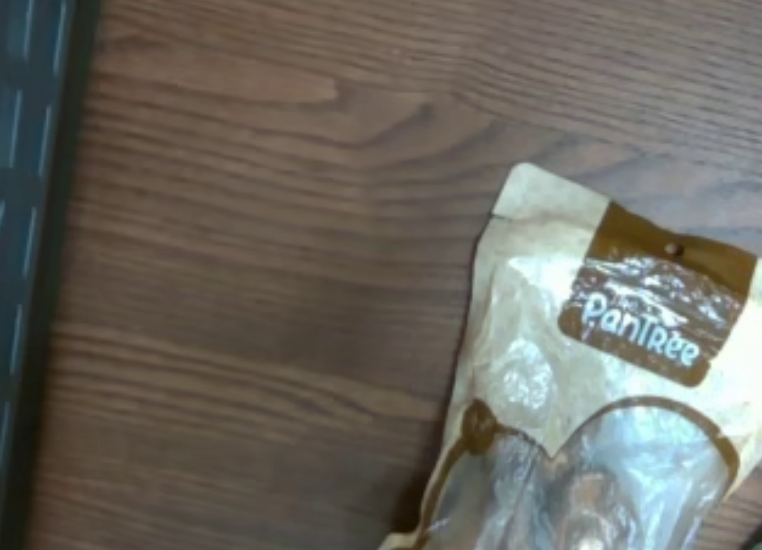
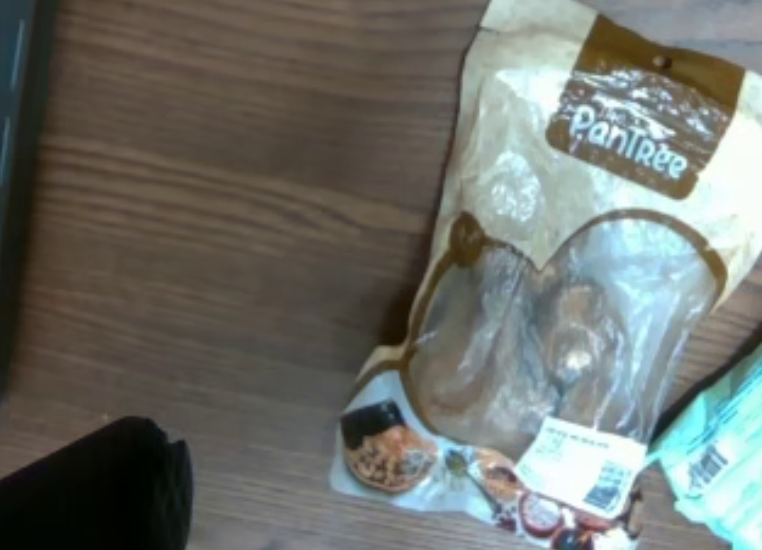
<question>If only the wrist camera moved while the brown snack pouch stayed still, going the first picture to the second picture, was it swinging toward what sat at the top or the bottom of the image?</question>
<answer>The bottom.</answer>
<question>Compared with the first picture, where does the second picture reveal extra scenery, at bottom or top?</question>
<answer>Bottom.</answer>
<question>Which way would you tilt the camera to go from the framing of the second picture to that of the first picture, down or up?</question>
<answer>Up.</answer>
